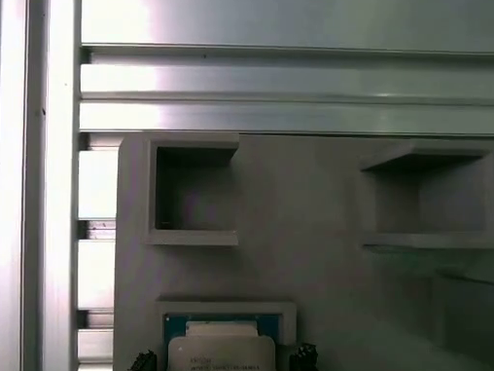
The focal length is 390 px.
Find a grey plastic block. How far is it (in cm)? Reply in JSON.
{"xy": [432, 196], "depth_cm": 16.3}
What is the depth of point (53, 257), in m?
0.173
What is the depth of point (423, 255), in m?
0.173
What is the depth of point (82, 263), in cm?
17.3
